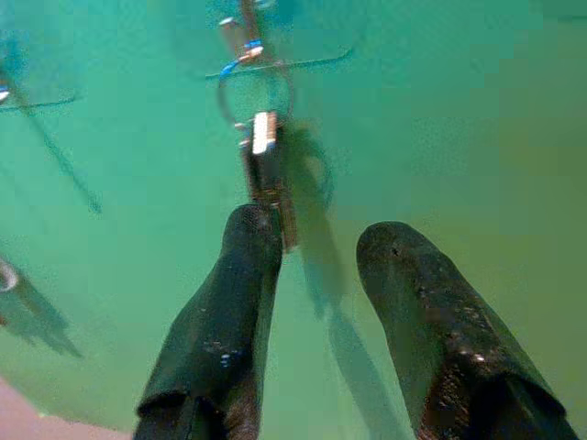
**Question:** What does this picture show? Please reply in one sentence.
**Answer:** A black two-fingered gripper is reaching toward what looks like a ring of keys hanging in front of a green surface.

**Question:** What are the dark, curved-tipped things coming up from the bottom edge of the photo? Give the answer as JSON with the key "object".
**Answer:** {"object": "gripper fingers"}

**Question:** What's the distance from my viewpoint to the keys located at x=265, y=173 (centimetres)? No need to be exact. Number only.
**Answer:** 11

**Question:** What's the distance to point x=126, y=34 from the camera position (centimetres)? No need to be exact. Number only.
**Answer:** 11

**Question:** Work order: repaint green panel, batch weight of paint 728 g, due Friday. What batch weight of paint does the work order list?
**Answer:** The work order lists a paint batch weight of 728 g.

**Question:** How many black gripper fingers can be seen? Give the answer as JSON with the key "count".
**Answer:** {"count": 2}

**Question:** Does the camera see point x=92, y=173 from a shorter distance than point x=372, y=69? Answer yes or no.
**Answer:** no

